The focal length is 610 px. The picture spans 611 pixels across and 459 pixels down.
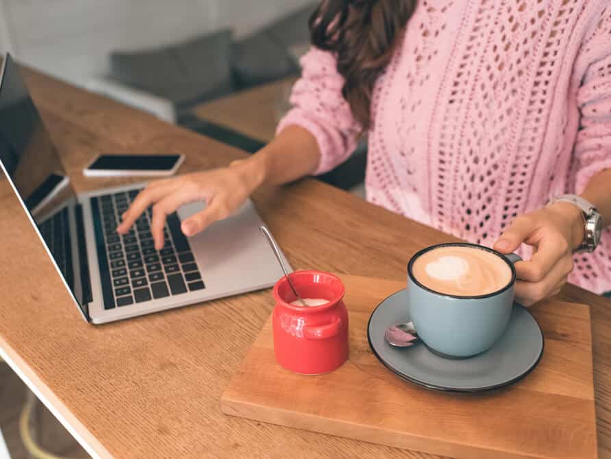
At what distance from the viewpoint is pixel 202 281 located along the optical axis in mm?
804

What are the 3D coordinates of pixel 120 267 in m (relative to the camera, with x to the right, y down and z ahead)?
(-0.25, 0.05, 0.84)

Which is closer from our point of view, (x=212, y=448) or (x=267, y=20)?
(x=212, y=448)

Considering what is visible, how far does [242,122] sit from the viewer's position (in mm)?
2295

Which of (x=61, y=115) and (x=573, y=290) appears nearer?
(x=573, y=290)

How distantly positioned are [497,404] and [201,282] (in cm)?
40

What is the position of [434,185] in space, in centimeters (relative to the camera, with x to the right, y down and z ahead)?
(23, -8, 108)

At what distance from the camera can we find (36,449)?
57.1 inches

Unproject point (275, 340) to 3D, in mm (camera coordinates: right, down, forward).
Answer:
(-30, 113, 622)

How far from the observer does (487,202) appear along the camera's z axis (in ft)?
3.43

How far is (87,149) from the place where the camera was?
1.24 m

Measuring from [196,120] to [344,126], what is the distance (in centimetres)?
188

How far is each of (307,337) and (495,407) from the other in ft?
0.62

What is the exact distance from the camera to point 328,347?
0.61m

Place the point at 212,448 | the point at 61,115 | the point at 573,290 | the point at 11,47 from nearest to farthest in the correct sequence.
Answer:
1. the point at 212,448
2. the point at 573,290
3. the point at 61,115
4. the point at 11,47

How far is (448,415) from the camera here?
57cm

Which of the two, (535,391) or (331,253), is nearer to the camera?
(535,391)

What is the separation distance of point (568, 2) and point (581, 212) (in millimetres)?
332

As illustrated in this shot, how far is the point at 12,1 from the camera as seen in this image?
107 inches

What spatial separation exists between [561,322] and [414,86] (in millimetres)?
507

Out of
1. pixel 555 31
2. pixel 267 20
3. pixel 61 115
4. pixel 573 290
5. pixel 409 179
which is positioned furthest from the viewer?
pixel 267 20

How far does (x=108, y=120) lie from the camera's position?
1.38 meters

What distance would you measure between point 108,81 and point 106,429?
2.72 metres
